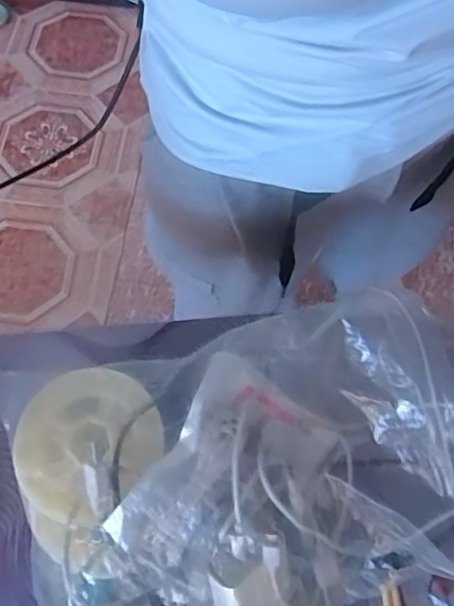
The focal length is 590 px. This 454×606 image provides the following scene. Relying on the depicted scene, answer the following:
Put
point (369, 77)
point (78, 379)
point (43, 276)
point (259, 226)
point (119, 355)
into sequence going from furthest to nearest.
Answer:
point (43, 276), point (259, 226), point (119, 355), point (78, 379), point (369, 77)

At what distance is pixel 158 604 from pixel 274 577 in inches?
2.40

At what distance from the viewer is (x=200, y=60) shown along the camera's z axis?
34.4cm

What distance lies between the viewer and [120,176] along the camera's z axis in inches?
50.60

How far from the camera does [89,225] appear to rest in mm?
1239

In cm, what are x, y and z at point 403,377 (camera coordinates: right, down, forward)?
(9.4, 3.8, 32.7)

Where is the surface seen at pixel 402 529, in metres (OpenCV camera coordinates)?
(0.095, 0.122, 0.346)

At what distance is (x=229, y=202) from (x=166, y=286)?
28.90 inches

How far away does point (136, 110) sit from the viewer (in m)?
1.339

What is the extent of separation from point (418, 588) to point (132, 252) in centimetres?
94.5

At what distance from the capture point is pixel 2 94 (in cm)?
133.8

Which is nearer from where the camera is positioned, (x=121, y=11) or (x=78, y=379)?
(x=78, y=379)

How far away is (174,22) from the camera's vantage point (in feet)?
1.077

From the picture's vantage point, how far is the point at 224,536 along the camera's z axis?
32.0 cm

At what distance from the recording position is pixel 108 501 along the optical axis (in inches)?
12.72

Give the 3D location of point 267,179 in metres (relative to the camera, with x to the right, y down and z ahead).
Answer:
(0.028, -0.088, 0.409)

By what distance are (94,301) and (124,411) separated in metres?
0.855

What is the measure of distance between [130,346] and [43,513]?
0.127m

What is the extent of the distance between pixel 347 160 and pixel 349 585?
25.5cm

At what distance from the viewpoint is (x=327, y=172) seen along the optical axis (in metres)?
0.393

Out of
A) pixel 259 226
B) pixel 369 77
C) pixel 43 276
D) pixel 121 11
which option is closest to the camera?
pixel 369 77

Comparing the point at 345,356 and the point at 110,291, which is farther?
the point at 110,291
